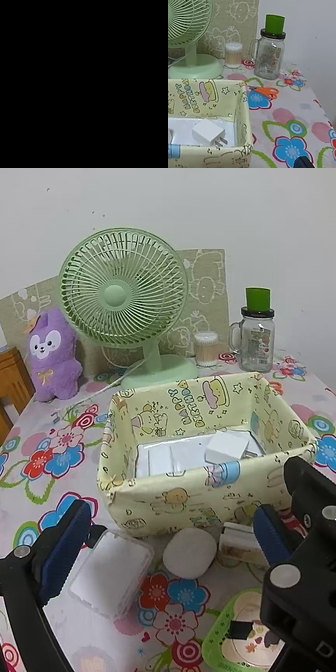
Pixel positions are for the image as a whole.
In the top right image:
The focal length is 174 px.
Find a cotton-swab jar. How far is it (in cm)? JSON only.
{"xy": [233, 55], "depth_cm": 52.7}
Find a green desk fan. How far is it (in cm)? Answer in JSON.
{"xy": [173, 18], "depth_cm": 32.7}
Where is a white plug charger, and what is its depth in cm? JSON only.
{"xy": [209, 133], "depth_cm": 29.5}
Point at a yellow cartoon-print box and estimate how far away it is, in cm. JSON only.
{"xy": [185, 159], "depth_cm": 19.8}
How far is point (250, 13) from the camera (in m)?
0.512
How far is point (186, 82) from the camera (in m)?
0.307
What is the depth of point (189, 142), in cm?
31.0
